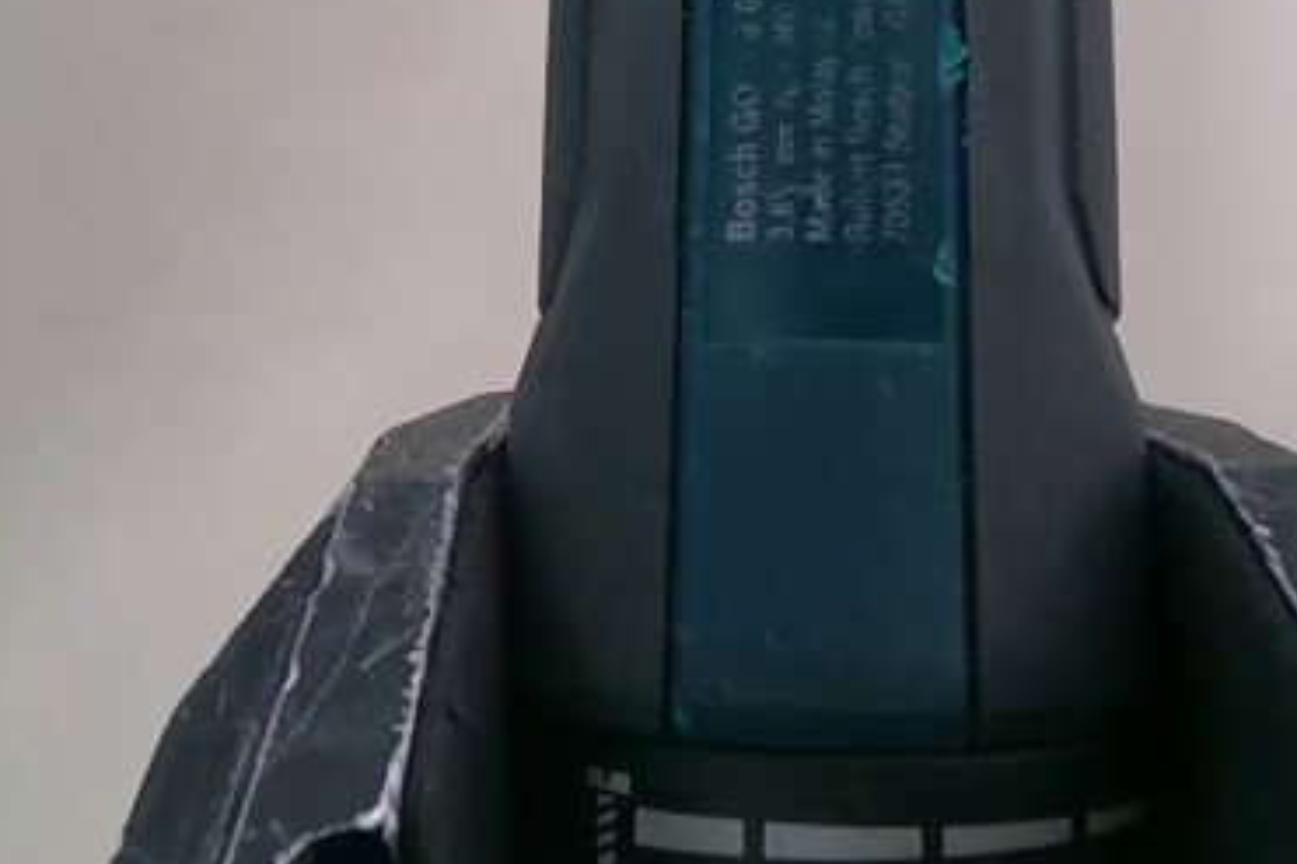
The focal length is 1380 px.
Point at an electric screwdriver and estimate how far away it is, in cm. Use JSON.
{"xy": [837, 809], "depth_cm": 6.8}
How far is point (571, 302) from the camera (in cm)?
7.7
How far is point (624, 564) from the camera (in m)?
0.073
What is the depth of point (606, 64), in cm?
7.9
